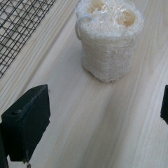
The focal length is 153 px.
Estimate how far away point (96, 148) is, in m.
0.166
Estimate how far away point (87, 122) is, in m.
0.176
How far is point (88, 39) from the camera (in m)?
0.124
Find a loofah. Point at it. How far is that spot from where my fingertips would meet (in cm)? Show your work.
Where the fingertips would meet: pixel (105, 94), depth ~ 11.4 cm
Loofah: pixel (108, 38), depth ~ 12.0 cm
Ahead = object depth - fingertip depth = 12.0 - 11.4 = 0.6 cm
Right of the fingertips ~ 0.3 cm
Down from the fingertips ~ -4.3 cm
Straight-line distance = sqrt(ahead**2 + right**2 + down**2) = sqrt(0.6**2 + 0.3**2 + (-4.3)**2) = 4.4 cm
